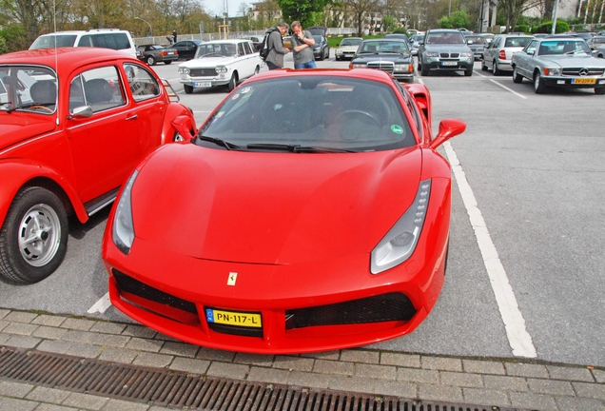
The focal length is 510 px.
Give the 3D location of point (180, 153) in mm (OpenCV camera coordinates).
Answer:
(-876, -372, 3652)

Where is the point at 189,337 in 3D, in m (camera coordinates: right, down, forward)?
(-0.59, 0.69, 2.65)

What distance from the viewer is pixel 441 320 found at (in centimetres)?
326

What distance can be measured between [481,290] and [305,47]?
8.15 metres

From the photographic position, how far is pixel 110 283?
2975 mm

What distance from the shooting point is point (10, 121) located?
4.09 metres

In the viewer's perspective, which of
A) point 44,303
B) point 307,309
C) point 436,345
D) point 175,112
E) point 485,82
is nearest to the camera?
point 307,309

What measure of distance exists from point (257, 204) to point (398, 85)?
2318mm

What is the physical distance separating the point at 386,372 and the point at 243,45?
630 inches

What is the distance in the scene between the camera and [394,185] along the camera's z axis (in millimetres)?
3078

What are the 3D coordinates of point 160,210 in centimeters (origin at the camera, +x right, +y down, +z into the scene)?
(-85, 3, 305)

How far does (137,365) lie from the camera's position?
2.91 metres

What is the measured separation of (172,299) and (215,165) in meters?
1.04

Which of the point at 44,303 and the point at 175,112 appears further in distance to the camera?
the point at 175,112

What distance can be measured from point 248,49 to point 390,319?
1637 centimetres

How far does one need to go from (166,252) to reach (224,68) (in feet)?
43.6

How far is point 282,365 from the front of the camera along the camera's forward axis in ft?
9.43

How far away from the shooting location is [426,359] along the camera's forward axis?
290 centimetres

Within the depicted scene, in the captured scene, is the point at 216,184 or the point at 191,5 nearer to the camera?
the point at 216,184

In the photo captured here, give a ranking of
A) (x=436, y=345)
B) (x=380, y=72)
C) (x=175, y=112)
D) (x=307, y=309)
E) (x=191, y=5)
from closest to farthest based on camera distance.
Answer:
(x=307, y=309) < (x=436, y=345) < (x=380, y=72) < (x=175, y=112) < (x=191, y=5)

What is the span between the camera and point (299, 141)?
367 centimetres

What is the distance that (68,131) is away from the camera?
4270mm
